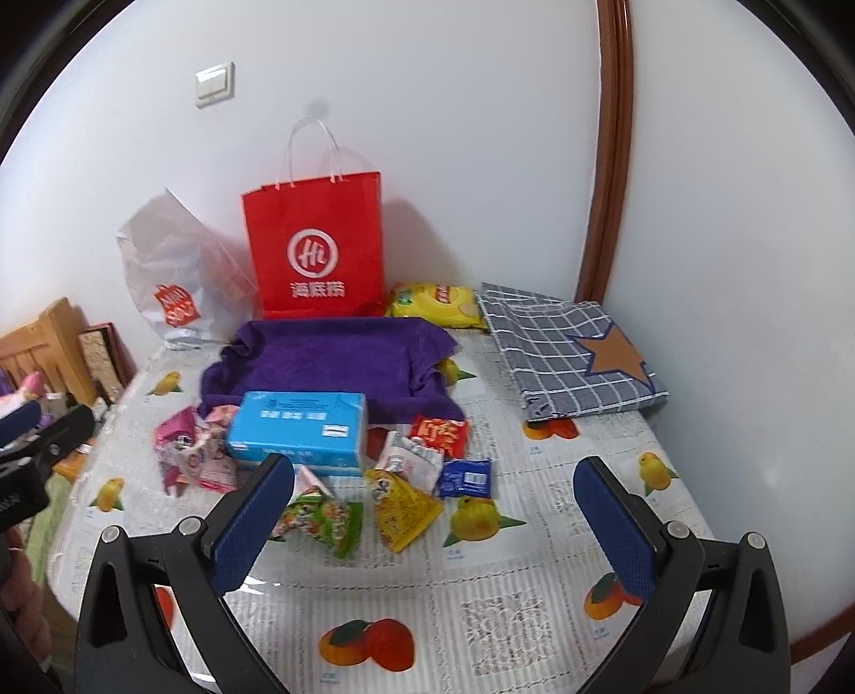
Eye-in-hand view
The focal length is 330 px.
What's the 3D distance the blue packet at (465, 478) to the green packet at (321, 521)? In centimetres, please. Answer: Close to 15.4cm.
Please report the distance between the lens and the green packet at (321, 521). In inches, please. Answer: The camera is 10.2in from the green packet at (321, 521).
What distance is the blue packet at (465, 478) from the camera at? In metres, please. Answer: The blue packet at (465, 478) sits about 0.333m away.
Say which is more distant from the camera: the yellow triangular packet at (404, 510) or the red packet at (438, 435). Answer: the red packet
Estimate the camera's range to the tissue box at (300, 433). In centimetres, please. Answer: Depth: 31.9cm.
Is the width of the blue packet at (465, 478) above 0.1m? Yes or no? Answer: No.
